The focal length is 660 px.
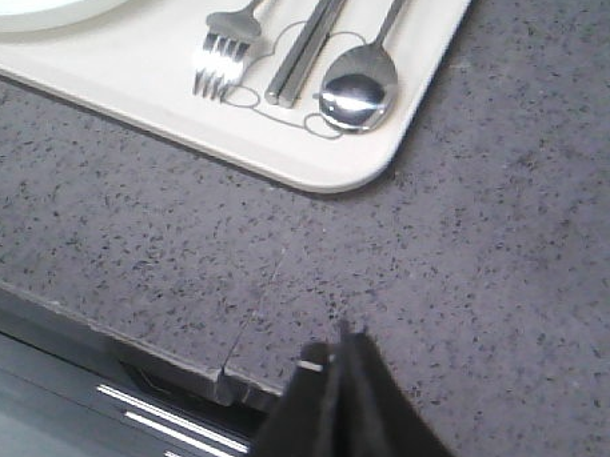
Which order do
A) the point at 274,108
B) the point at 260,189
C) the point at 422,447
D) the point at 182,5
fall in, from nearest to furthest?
the point at 422,447, the point at 260,189, the point at 274,108, the point at 182,5

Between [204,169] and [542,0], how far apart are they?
0.210 m

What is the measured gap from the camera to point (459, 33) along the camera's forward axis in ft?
1.143

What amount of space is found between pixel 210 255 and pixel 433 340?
10.1 centimetres

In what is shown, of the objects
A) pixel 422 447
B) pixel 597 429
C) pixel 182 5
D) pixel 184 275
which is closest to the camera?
pixel 422 447

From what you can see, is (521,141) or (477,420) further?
(521,141)

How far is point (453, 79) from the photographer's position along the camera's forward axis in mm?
333

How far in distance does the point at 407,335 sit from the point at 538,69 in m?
0.163

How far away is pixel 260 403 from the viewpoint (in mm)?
266

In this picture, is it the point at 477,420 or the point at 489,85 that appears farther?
the point at 489,85

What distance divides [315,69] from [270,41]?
1.25 inches

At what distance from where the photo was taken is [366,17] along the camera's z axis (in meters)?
0.355

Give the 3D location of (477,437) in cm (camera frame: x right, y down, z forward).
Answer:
(6.4, 7.7, 24.3)

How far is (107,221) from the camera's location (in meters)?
0.296

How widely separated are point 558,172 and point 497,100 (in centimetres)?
4.9

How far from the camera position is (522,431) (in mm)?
244

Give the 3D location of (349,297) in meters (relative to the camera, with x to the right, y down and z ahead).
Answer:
(0.018, 0.029, 0.273)

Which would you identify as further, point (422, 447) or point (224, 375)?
point (224, 375)

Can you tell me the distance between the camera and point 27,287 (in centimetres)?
28.2

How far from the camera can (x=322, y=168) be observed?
0.305 metres

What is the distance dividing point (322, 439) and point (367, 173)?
0.212 m

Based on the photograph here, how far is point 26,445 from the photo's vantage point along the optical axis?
107.5 centimetres

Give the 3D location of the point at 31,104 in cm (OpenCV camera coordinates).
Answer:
(-13.6, -6.2, 33.2)
